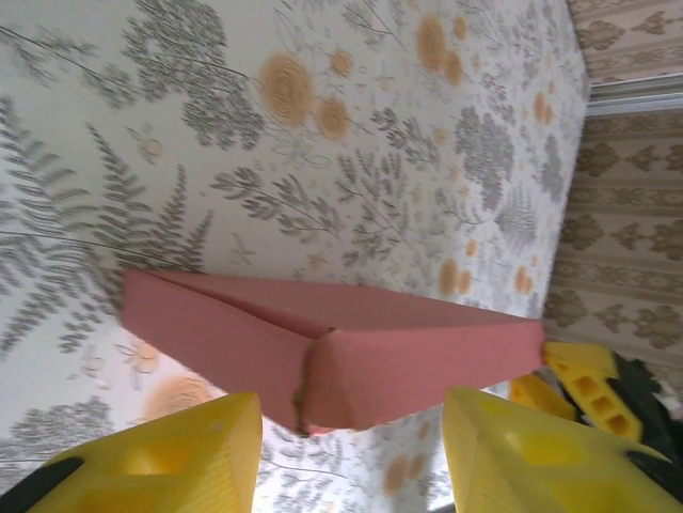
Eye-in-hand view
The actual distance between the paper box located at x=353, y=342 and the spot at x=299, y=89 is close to 193 mm.
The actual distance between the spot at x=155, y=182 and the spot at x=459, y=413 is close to 179 mm.
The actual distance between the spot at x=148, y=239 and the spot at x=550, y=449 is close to 190 mm.
